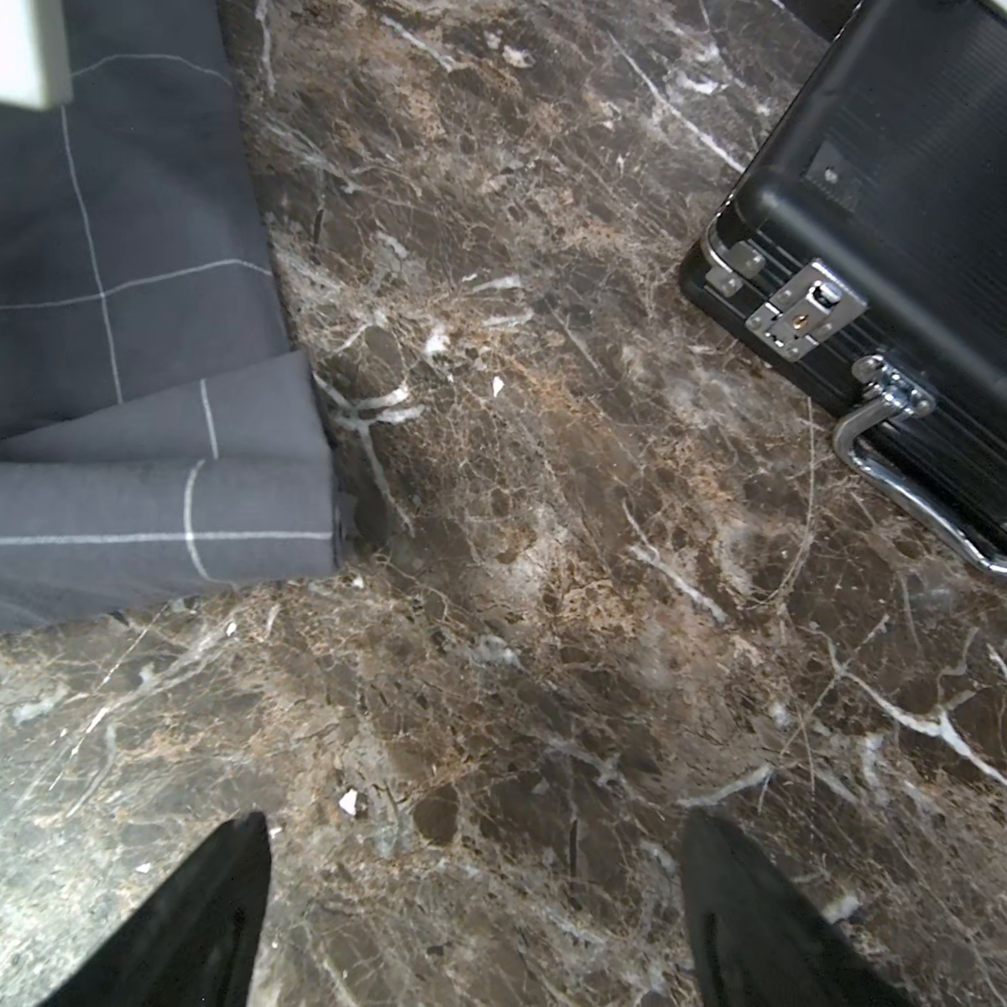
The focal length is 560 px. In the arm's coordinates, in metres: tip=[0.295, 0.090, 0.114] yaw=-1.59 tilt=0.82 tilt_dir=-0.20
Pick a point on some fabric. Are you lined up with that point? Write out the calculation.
Fabric: pixel (2, 278)
Where the gripper would land if it went straight down: (412, 781)
Gap right in the picture ~ -0.157 m
Gap up in the picture ~ 0.159 m
Picture right, in the arm's axes = (cos(yaw), sin(yaw)) = (cos(-1.59), sin(-1.59)) = (-0.019, -1.000)
Picture up, in the arm's axes = (-sin(yaw), cos(yaw)) = (1.000, -0.019)
Move = gap right * picture right + gap up * picture up = -0.157 * (-0.019, -1.000) + 0.159 * (1.000, -0.019) = (0.162, 0.154) m
Target = tip + move = (0.295, 0.090) + (0.162, 0.154) = (0.457, 0.244) m
Distance to move = sqrt(0.162**2 + 0.154**2) = 0.224 m
Lined up (within 0.02 m)? 0.224 >= 0.02, so no
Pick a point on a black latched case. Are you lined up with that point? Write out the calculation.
Black latched case: pixel (976, 263)
Where the gripper would land if it went straight down: (412, 781)
Gap right in the picture ~ 0.214 m
Gap up in the picture ~ 0.182 m
Picture right, in the arm's axes = (cos(yaw), sin(yaw)) = (cos(-1.59), sin(-1.59)) = (-0.019, -1.000)
Picture up, in the arm's axes = (-sin(yaw), cos(yaw)) = (1.000, -0.019)
Move = gap right * picture right + gap up * picture up = 0.214 * (-0.019, -1.000) + 0.182 * (1.000, -0.019) = (0.178, -0.217) m
Target = tip + move = (0.295, 0.090) + (0.178, -0.217) = (0.473, -0.127) m
Distance to move = sqrt(0.178**2 + (-0.217)**2) = 0.281 m
Lined up (within 0.02 m)? 0.281 >= 0.02, so no
